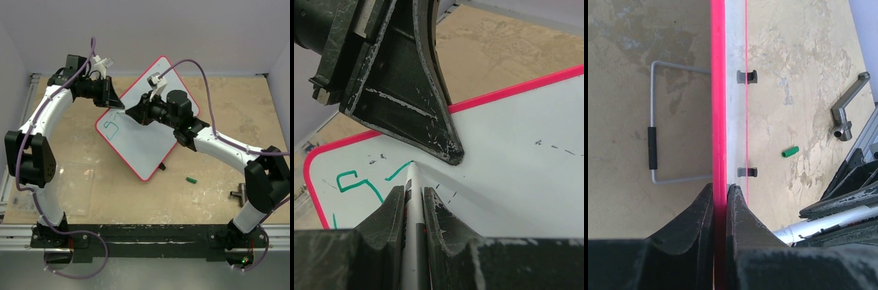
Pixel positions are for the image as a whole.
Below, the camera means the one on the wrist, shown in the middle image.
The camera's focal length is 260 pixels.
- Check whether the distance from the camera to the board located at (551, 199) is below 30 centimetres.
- yes
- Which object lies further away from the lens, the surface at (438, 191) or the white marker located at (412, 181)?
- the surface at (438, 191)
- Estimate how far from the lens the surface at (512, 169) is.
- 17.8 centimetres
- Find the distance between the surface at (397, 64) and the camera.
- 16.3 centimetres
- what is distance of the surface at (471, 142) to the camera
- 18.2 centimetres
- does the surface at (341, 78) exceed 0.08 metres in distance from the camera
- yes
